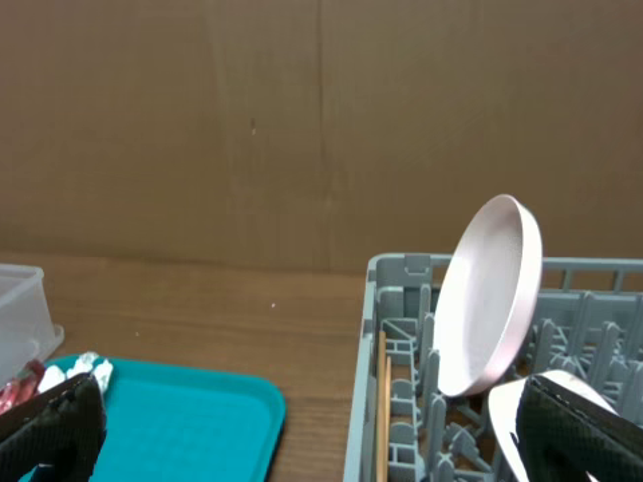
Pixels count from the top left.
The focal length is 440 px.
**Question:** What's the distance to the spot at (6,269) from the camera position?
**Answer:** Maybe 20.4in.

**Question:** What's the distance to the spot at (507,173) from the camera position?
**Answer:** Maybe 22.3in.

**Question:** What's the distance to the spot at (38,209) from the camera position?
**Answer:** Maybe 30.3in.

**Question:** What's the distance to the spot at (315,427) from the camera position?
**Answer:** Maybe 16.2in.

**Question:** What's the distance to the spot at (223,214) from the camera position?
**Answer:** Maybe 26.9in.

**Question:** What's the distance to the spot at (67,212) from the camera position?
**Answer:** Maybe 29.8in.

